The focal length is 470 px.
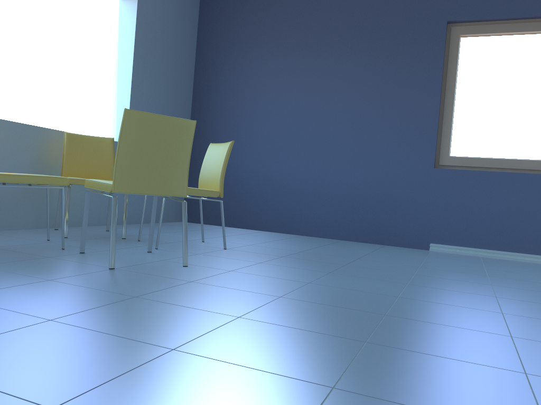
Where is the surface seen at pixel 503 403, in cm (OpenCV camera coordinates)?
(47, 41, 95)

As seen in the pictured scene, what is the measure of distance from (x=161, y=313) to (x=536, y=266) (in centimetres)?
311

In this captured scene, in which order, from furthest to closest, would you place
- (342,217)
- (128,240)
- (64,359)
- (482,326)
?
1. (342,217)
2. (128,240)
3. (482,326)
4. (64,359)

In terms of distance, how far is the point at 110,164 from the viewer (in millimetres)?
3410

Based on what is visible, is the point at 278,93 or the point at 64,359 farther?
the point at 278,93

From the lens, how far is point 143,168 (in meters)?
2.11

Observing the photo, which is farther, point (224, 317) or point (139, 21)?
point (139, 21)

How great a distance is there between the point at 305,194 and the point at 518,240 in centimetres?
185

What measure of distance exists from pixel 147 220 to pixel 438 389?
3764mm

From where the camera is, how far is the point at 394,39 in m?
4.18

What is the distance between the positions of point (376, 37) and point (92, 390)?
4.06 meters

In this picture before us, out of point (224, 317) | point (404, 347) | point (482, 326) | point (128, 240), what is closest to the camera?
point (404, 347)

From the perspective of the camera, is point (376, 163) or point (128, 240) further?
point (376, 163)

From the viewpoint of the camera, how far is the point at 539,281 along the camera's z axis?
273cm

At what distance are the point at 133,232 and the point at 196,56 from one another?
2277mm

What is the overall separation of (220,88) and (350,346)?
13.1 ft

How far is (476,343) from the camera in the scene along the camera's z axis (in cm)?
136

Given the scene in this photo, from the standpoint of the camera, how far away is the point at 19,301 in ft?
4.60

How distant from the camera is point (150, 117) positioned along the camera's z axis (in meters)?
2.06

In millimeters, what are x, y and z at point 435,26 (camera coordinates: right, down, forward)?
(1422, -1527, 4049)

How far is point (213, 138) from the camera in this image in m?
4.86

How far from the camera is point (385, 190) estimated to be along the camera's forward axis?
4.19 metres

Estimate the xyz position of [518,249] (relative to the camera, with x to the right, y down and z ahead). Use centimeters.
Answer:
(200, 38, 379)
